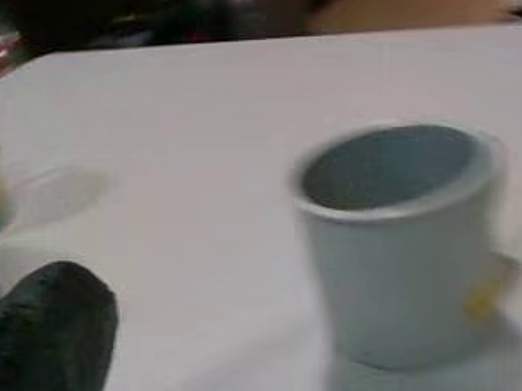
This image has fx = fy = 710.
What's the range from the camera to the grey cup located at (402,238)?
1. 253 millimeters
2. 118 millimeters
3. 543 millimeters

1

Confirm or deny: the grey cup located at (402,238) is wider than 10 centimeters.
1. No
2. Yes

1

